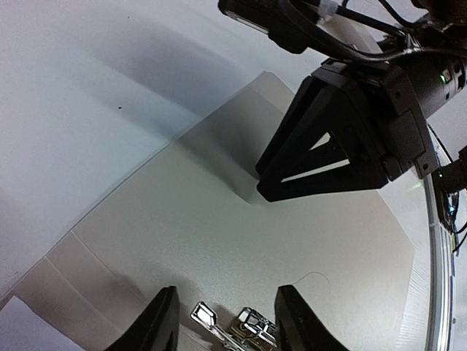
Question: In a straight line, how far is the folder at (220, 220) from the fingertips?
A) 0.039 m B) 0.066 m
Answer: B)

Question: Where is the clip at (237, 326) left-right relative to the gripper fingers, and how far?
Answer: Right: 0.007 m.

Question: Tool tip moves 0.03 m along its heading. Still short of the clip at (237, 326) afterwards?
A) Yes B) No
Answer: B)

Question: In the image seen by the wrist camera, must the arm shift upward or downward to aim at the clip at (237, 326)?
A) down B) up
Answer: A)

